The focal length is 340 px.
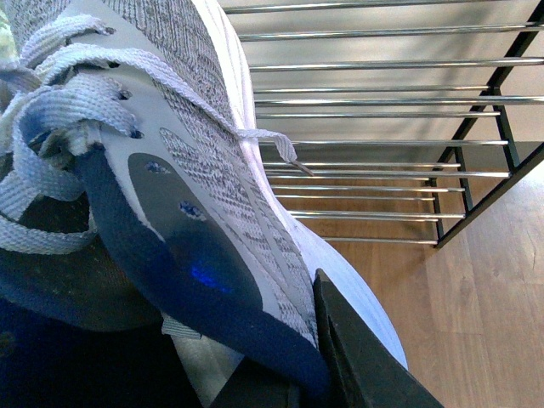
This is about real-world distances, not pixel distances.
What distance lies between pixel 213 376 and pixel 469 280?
780 millimetres

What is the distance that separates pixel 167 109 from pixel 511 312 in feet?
2.72

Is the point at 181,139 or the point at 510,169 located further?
the point at 510,169

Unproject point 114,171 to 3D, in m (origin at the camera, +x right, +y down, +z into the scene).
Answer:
(-0.030, -0.007, 0.064)

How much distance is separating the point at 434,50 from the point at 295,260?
1.697 ft

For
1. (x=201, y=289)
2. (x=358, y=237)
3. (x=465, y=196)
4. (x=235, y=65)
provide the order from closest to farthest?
(x=201, y=289)
(x=235, y=65)
(x=465, y=196)
(x=358, y=237)

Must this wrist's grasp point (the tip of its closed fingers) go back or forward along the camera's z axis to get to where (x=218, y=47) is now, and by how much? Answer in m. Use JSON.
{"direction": "forward", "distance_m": 0.040}

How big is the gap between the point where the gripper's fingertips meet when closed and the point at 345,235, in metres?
0.70

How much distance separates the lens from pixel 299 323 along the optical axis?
7.2cm

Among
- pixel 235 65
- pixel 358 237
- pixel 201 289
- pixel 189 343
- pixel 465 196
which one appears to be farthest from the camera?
pixel 358 237

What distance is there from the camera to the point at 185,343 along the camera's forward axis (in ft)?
0.28

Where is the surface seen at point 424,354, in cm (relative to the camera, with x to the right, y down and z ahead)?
(30.6, 29.2, 67.2)

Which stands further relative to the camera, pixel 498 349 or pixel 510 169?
pixel 498 349

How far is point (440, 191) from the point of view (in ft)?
2.37

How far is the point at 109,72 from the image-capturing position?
0.257 ft

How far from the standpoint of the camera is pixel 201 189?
0.249 feet

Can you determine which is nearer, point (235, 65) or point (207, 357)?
point (207, 357)

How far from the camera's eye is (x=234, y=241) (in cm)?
7.4

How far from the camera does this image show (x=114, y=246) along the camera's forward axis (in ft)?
0.20

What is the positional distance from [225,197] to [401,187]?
2.509ft

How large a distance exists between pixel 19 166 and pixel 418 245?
793 mm

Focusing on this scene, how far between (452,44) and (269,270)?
21.01 inches

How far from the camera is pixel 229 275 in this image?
67 mm

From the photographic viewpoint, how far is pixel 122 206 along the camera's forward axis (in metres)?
0.06

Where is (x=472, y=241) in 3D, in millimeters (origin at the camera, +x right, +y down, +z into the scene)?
(447, 74, 750)

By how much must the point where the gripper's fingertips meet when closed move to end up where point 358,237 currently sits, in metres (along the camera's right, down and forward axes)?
(0.190, 0.045, 0.674)

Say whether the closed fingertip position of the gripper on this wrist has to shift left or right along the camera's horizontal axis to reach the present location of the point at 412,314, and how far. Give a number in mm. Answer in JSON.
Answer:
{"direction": "right", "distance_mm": 285}
